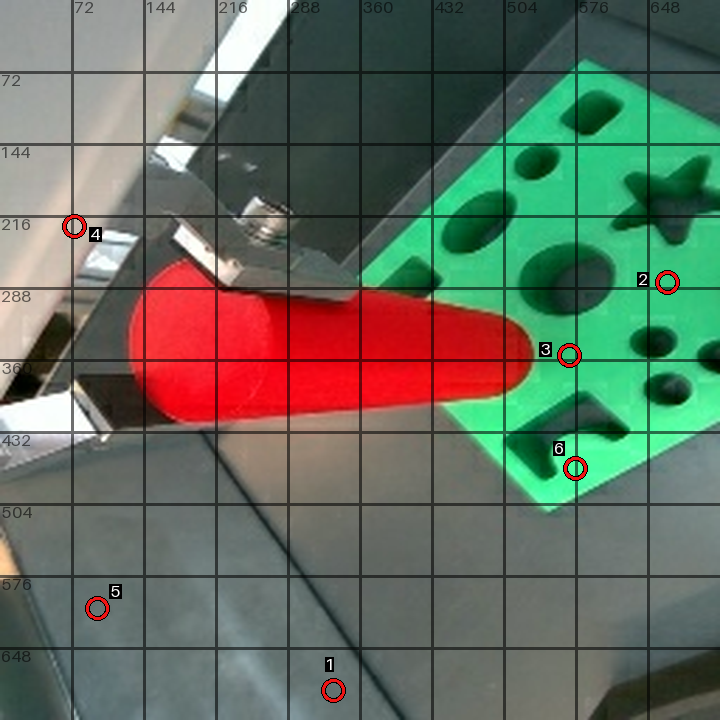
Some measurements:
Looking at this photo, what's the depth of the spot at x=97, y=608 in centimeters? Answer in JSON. {"value_cm": 46.8}
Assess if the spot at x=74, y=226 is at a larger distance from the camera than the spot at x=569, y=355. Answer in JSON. {"value": false}
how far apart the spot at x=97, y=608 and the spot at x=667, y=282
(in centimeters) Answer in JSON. {"value_cm": 51.5}
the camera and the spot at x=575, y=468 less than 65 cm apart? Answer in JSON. {"value": true}
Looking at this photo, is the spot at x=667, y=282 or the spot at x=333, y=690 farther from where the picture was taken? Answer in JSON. {"value": "spot at x=333, y=690"}
